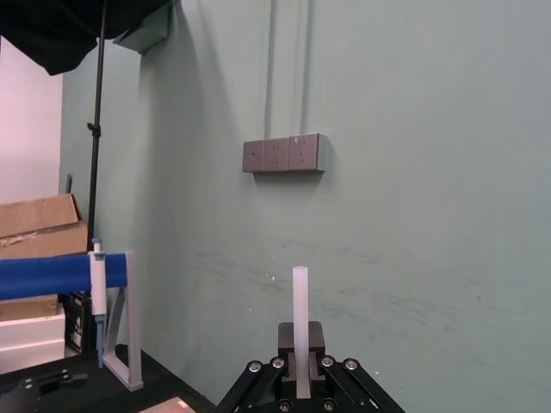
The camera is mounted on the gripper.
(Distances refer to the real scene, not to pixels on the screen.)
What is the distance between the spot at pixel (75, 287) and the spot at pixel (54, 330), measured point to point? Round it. ~124 cm
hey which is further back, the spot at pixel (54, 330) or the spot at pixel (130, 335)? The spot at pixel (54, 330)
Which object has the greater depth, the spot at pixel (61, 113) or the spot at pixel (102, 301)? The spot at pixel (61, 113)
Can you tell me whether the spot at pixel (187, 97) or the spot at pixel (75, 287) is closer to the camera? The spot at pixel (75, 287)
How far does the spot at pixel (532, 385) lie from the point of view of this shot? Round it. ~53 cm
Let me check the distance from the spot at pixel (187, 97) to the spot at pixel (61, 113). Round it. ~175 cm
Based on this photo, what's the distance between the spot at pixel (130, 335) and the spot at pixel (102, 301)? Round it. ~11 cm
